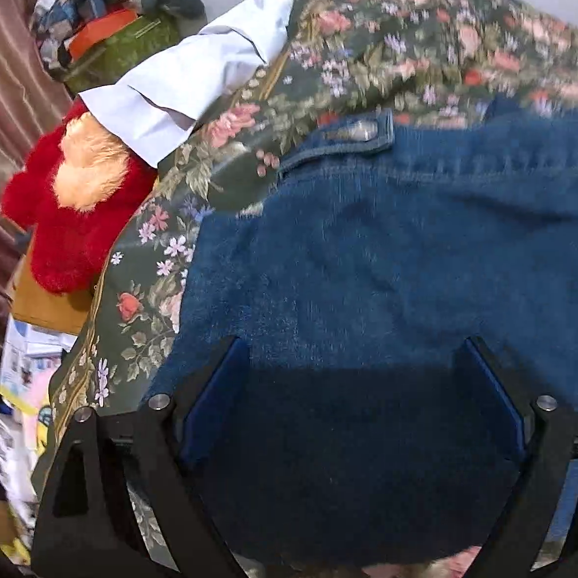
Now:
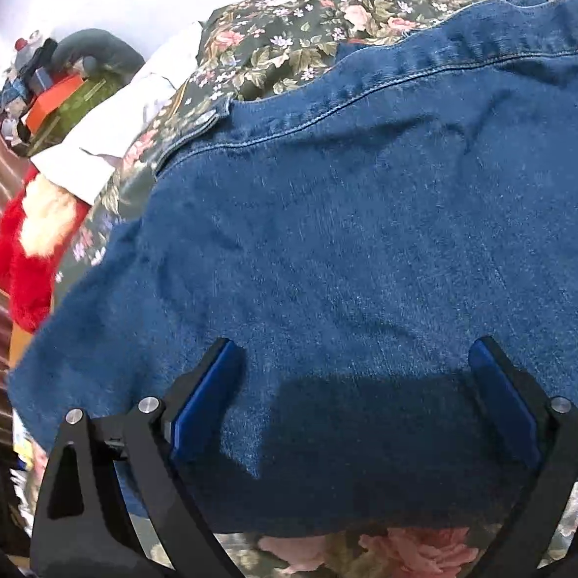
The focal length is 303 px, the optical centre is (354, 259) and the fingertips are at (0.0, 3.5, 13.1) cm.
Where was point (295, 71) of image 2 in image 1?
[417, 88]
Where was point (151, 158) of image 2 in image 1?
[255, 142]
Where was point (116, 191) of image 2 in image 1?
[207, 172]
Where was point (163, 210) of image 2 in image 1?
[292, 221]
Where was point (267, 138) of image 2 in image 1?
[434, 178]
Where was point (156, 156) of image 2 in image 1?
[263, 143]
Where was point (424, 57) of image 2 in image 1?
out of view
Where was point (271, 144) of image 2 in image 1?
[436, 185]
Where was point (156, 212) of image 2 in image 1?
[281, 220]
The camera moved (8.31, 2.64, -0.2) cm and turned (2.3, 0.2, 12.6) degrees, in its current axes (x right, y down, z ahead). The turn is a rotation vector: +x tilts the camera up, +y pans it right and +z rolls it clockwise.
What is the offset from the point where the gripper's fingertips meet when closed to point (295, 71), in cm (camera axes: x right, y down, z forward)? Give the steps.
Same point in image 1: (417, 88)
Lens distortion: too large to triangulate
Depth ≈ 25.7 cm
Right of the camera ≈ -5.9 cm
Down from the camera ≈ -18.8 cm
From the fingertips = (right, down, depth) - fingertips = (-5.9, -18.8, 25.7) - (0.0, 3.5, 13.1) = (-5.9, -22.3, 12.6) cm
Between the fingers? no
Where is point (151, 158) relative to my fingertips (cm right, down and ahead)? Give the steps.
Same point in image 1: (255, 142)
Lens distortion: too large to triangulate
Depth ≈ 19.8 cm
Right of the camera ≈ -16.7 cm
Down from the camera ≈ -8.3 cm
From the fingertips = (right, down, depth) - fingertips = (-16.7, -8.3, 19.8) - (0.0, 3.5, 13.1) = (-16.7, -11.8, 6.7) cm
Between the fingers? no
